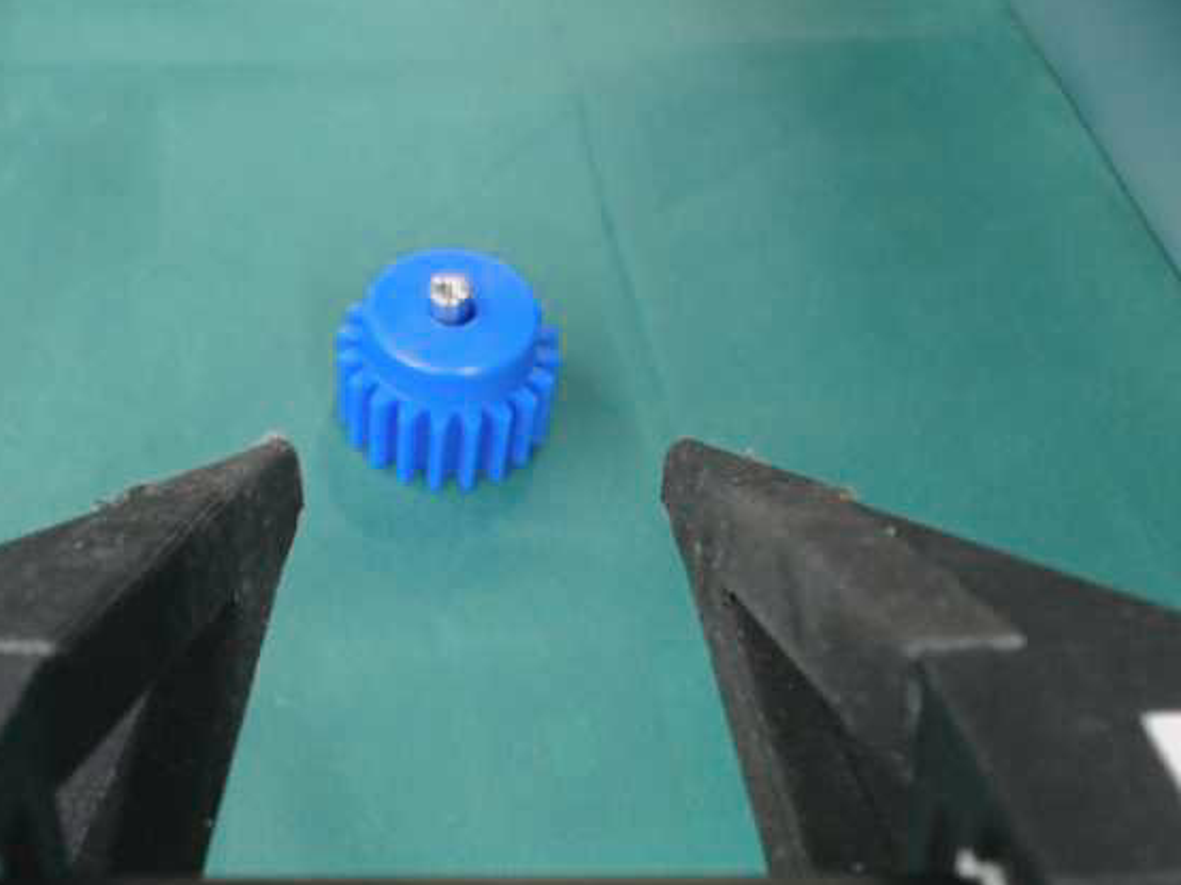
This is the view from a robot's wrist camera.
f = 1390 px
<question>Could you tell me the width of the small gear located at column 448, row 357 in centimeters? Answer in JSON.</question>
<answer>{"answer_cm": 6.4}</answer>
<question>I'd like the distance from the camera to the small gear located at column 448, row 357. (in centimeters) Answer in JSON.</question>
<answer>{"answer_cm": 38.1}</answer>
